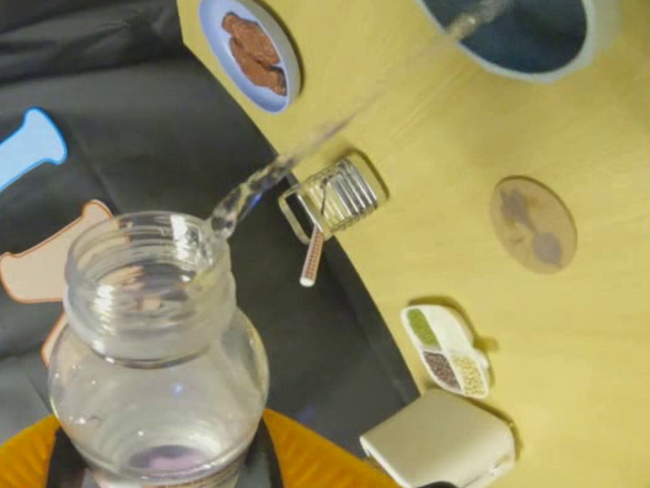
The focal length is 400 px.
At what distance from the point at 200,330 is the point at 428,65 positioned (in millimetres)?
291

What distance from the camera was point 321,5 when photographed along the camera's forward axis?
0.323 metres

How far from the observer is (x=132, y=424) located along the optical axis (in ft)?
0.266

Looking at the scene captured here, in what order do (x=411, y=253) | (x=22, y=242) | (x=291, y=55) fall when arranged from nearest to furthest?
(x=291, y=55)
(x=411, y=253)
(x=22, y=242)

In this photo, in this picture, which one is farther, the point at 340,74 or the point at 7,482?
the point at 340,74

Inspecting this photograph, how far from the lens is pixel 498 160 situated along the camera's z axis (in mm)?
283

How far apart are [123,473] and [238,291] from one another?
2.215 feet

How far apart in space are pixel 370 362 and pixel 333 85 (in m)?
0.596

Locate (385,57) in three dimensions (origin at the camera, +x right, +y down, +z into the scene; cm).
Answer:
(6.7, -17.9, 31.3)

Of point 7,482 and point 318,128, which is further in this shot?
point 318,128

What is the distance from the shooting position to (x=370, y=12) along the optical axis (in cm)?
28.4

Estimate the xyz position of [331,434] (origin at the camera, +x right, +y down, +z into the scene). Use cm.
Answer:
(4.5, 44.1, 75.6)

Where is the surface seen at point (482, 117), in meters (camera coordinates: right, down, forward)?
(0.125, -0.102, 0.270)

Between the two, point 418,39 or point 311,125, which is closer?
point 418,39

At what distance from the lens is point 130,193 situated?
72.3 centimetres

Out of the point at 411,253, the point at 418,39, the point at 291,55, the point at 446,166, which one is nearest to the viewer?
the point at 418,39

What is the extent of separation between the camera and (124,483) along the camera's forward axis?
0.087m

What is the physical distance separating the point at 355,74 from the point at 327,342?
57.1 centimetres

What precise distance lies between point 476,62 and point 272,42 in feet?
0.801

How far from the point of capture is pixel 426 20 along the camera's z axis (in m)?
0.245

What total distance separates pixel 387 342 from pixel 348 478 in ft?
2.361

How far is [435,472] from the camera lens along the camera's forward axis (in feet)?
1.262

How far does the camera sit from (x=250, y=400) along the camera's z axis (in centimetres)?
9.8
